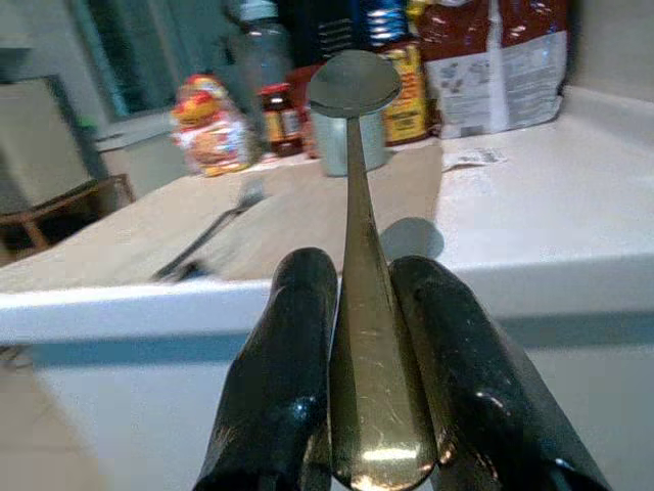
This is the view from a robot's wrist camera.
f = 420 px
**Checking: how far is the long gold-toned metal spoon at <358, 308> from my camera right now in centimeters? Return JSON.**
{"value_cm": 9}

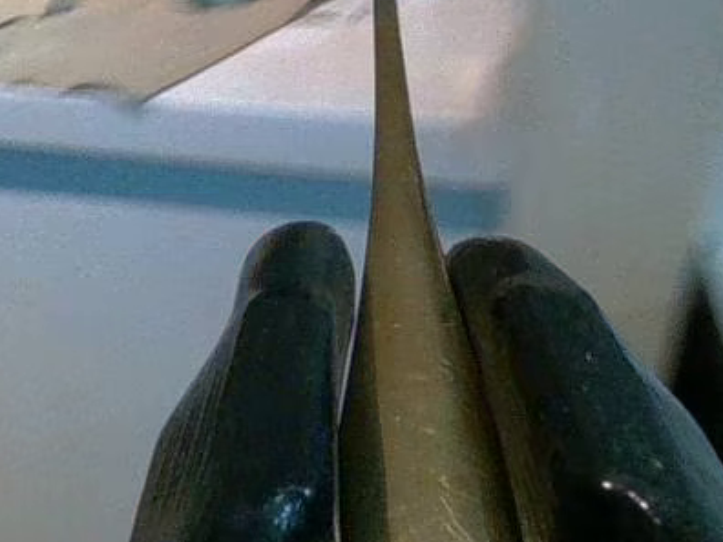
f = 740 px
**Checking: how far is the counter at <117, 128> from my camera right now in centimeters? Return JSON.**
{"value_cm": 40}

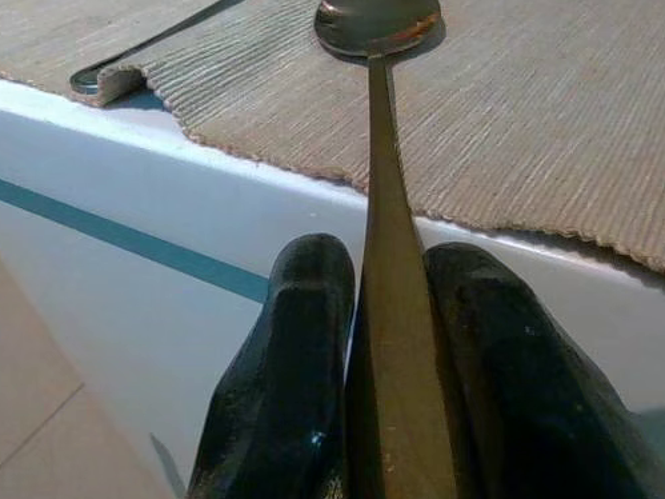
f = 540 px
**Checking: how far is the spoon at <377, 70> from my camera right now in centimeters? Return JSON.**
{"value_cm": 15}

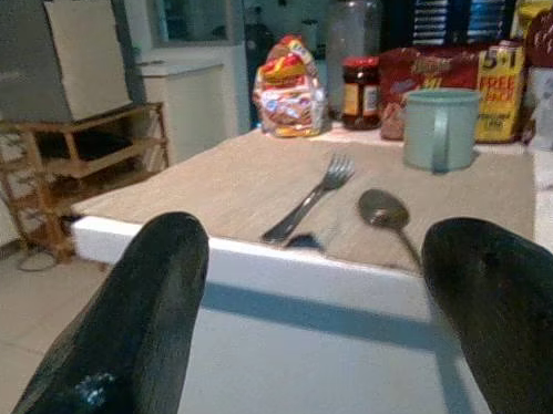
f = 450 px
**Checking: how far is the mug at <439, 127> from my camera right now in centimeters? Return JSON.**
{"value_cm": 47}

